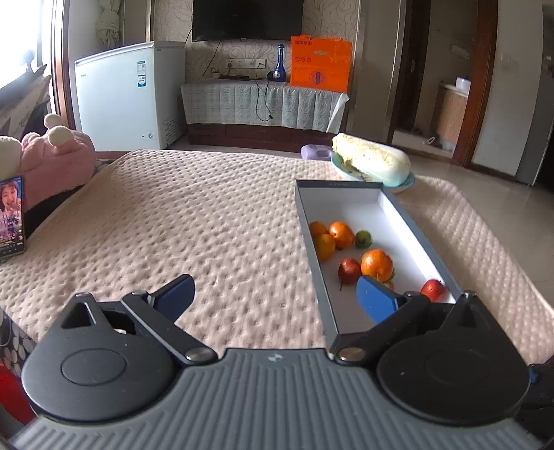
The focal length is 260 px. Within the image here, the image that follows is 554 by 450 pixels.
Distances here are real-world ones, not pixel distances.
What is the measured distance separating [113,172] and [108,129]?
158.2cm

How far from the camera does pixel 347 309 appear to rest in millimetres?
281

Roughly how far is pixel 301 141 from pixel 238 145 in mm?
484

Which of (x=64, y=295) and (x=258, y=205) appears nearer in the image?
(x=64, y=295)

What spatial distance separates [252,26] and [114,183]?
187.8 centimetres

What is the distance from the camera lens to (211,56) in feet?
6.236

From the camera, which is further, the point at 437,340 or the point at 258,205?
the point at 258,205

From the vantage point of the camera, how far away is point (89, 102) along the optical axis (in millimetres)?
1532

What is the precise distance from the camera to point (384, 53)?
5.575 ft

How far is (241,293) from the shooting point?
0.298m

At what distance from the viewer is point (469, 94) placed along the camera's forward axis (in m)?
1.883

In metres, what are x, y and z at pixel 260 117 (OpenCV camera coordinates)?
(-0.114, -0.719, 1.782)

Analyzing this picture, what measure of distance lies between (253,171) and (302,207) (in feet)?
0.715

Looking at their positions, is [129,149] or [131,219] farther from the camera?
[129,149]

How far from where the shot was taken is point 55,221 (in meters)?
0.369

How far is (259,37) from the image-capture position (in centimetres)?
171.8

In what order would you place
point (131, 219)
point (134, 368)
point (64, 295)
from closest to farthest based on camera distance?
1. point (134, 368)
2. point (64, 295)
3. point (131, 219)

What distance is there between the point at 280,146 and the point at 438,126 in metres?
2.458

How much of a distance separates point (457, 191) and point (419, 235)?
0.361 m

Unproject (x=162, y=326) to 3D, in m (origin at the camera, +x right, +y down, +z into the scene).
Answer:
(-0.036, 0.035, 0.071)

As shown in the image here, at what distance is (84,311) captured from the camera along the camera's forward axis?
0.251ft

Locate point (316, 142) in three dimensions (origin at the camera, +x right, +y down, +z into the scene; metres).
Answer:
(0.298, -0.553, 1.842)

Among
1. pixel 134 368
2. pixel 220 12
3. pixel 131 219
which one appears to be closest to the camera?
pixel 134 368
